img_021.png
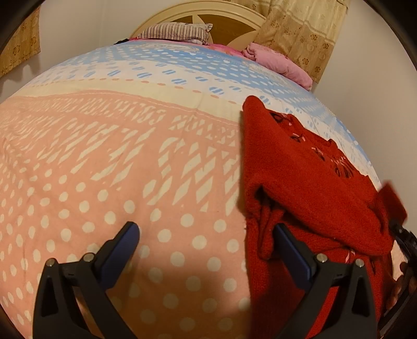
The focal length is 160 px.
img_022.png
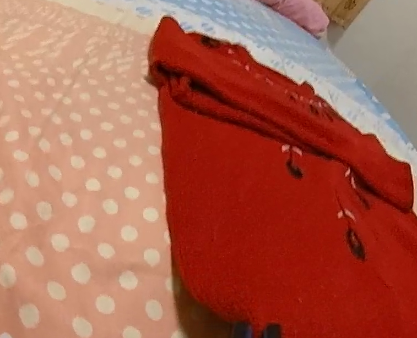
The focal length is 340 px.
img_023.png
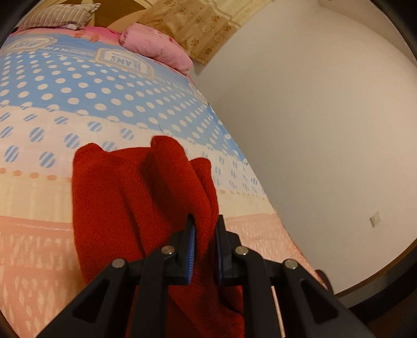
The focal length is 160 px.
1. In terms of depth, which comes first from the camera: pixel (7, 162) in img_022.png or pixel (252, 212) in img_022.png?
pixel (7, 162) in img_022.png
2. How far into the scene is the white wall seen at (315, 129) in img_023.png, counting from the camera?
roughly 1.093 meters
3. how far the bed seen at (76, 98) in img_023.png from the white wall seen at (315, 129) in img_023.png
roughly 1.455 meters
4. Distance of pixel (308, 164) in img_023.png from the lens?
roughly 1.145 meters
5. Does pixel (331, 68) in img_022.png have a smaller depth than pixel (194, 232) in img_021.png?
no
